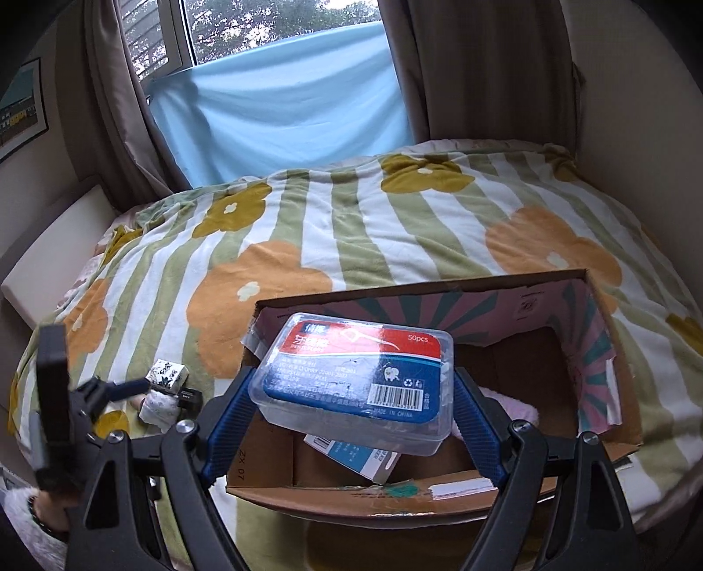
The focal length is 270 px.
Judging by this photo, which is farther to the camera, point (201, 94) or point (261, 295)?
point (201, 94)

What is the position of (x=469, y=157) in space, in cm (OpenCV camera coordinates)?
(34.8, -42.1, 66.2)

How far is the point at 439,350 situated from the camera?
4.09 inches

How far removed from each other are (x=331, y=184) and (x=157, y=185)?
0.793m

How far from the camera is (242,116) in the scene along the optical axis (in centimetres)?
87.8

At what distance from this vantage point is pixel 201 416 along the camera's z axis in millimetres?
77

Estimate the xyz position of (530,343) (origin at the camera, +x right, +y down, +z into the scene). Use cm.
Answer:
(19.3, 4.6, 24.3)

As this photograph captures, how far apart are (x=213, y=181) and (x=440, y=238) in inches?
44.37

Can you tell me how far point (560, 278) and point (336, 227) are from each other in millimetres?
453

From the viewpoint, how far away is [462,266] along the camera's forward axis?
1.207 feet

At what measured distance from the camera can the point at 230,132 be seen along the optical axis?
0.921 m

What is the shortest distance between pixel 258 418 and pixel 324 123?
109.7 cm

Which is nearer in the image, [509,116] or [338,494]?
[338,494]

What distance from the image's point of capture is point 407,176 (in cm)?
62.8

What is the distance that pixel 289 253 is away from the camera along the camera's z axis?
48.5 centimetres

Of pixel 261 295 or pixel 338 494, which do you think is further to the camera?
pixel 261 295

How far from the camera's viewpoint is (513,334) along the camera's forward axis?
0.830 ft

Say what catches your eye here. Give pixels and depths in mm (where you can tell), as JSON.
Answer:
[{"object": "blue-and-white carton", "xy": [352, 459], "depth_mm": 207}, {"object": "clear plastic floss-pick box", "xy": [356, 374]}, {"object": "light blue cloth", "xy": [281, 110], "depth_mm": 878}, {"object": "bed", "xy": [396, 229], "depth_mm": 494}]
